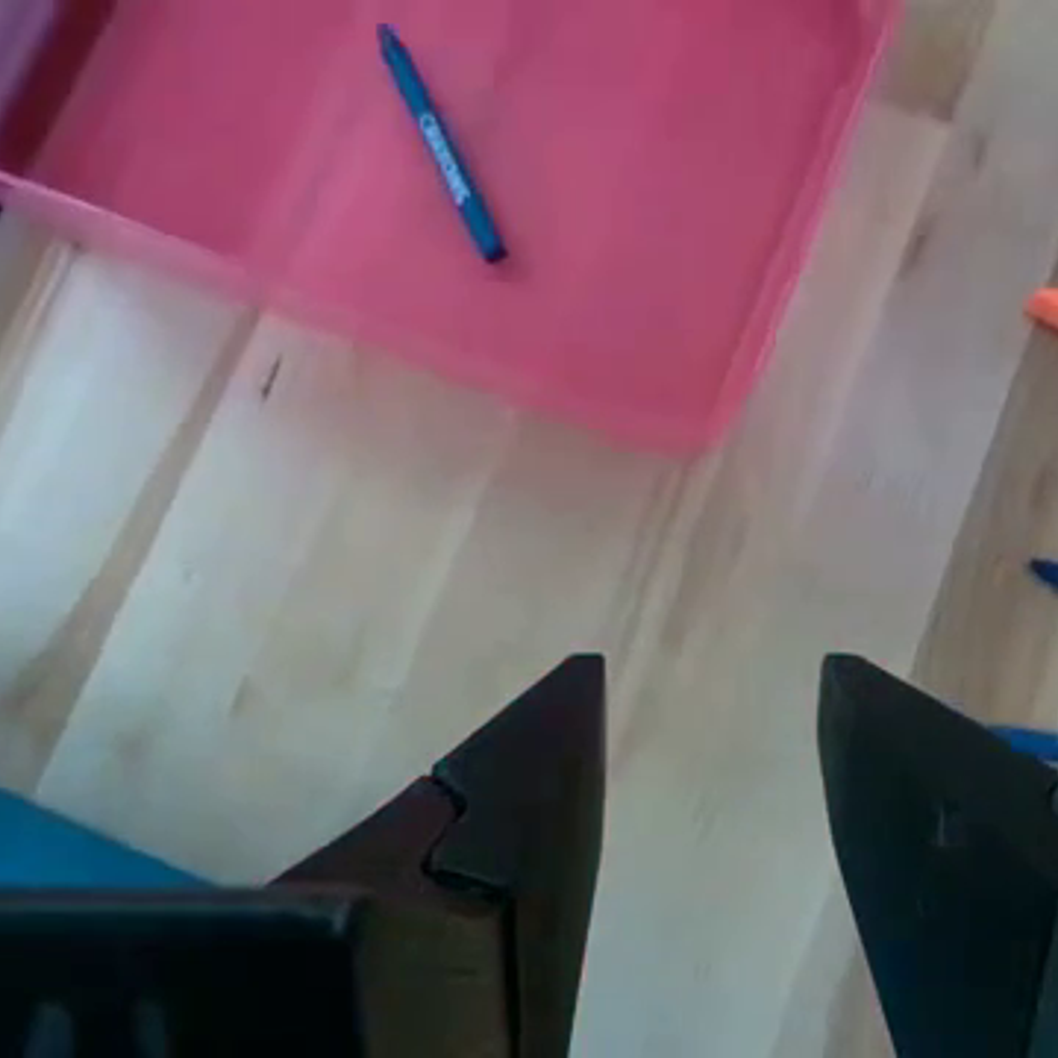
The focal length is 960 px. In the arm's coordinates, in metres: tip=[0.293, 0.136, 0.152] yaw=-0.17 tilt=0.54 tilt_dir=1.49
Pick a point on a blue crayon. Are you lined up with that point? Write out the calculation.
Blue crayon: at (436, 142)
Where the gripper would land: (709, 716)
Offset right in the image ~ -0.083 m
Offset up in the image ~ 0.176 m
Image right, in the arm's axes = (cos(yaw), sin(yaw)) = (cos(-0.17), sin(-0.17)) = (0.986, -0.169)
Image up, in the arm's axes = (-sin(yaw), cos(yaw)) = (0.169, 0.986)
Move = offset right * image right + offset up * image up = -0.083 * (0.986, -0.169) + 0.176 * (0.169, 0.986) = (-0.052, 0.188) m
Target = tip + move = (0.293, 0.136) + (-0.052, 0.188) = (0.241, 0.324) m
Distance to move = sqrt((-0.052)**2 + 0.188**2) = 0.195 m
Lined up (within 0.02 m)? 0.195 >= 0.02, so no
